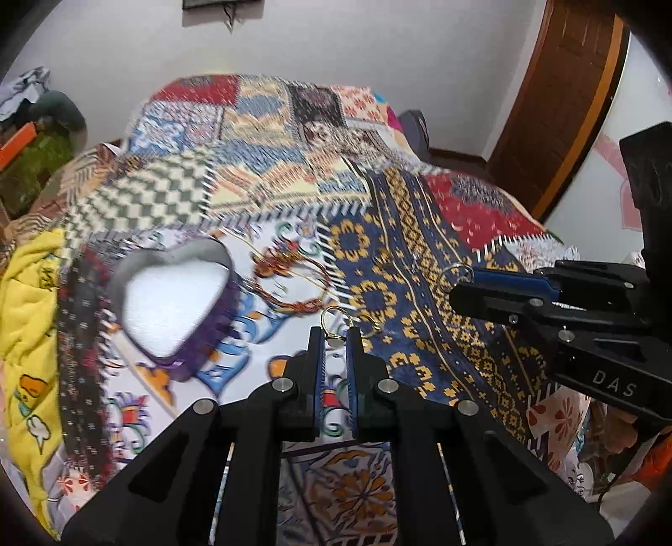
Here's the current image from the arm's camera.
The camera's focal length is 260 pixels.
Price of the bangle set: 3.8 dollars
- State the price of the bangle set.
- 3.8 dollars
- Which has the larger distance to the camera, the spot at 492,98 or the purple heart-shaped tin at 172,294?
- The spot at 492,98
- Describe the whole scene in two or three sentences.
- A black gripper reaches over a bed covered with a colorful patchwork-patterned cloth, where a purple heart-shaped container with a white inside lies near some bangles and rings. A yellow cloth is on the left, and another black device marked DAS is on the right. A pale wall and a brown door are in the background.
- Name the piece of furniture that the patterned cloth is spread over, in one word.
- Bed
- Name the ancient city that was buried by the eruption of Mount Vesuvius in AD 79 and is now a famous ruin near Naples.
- Pompeii
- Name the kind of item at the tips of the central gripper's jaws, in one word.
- Jewelry
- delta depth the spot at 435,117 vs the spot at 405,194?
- Around 1.21 m
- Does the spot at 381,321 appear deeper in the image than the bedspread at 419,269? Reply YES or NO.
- NO
